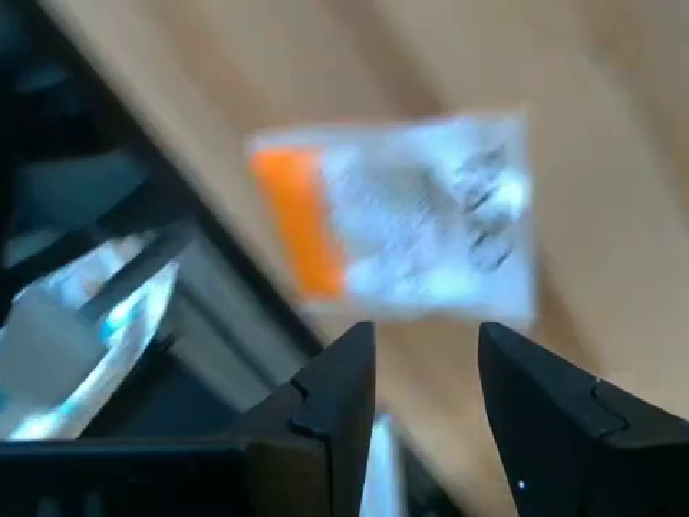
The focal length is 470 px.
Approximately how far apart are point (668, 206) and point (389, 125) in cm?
9.1

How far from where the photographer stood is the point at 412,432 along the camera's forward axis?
0.263 meters

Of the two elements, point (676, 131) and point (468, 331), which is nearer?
point (676, 131)

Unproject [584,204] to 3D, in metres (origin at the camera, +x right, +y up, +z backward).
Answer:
(0.076, 0.017, -0.139)

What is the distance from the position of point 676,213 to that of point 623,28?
55 millimetres

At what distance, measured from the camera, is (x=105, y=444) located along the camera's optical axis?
37 mm

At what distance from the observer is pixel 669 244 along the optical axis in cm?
13.2

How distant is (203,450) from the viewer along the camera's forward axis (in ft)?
0.113

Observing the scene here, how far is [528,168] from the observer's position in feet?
0.470

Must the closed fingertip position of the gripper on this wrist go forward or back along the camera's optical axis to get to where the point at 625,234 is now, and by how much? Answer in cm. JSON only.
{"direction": "forward", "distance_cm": 3.0}

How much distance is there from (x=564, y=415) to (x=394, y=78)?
0.117 meters

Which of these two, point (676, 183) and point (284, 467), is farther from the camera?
point (676, 183)

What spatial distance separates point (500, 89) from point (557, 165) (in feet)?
0.095

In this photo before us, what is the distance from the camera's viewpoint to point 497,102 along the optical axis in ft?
0.446

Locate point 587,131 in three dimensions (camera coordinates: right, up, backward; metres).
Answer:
(0.069, 0.036, -0.126)

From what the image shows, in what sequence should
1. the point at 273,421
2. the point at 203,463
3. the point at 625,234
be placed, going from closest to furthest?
the point at 203,463 < the point at 273,421 < the point at 625,234

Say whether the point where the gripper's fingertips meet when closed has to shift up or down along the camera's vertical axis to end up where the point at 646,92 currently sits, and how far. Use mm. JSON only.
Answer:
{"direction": "up", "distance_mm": 62}

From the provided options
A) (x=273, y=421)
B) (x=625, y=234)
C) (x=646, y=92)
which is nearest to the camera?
(x=273, y=421)

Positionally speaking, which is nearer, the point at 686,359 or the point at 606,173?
the point at 606,173

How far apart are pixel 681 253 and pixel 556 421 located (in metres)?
0.102

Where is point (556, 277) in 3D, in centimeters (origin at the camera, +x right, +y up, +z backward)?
(7.7, -0.7, -16.2)

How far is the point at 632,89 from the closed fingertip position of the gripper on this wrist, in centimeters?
8.3

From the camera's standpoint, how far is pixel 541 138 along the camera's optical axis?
13.5cm

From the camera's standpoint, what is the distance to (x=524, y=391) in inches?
2.95

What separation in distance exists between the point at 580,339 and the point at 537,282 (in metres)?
0.031

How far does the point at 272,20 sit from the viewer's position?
0.516ft

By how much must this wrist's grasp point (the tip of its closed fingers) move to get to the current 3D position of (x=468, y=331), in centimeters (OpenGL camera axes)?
(3.3, -1.3, -9.2)
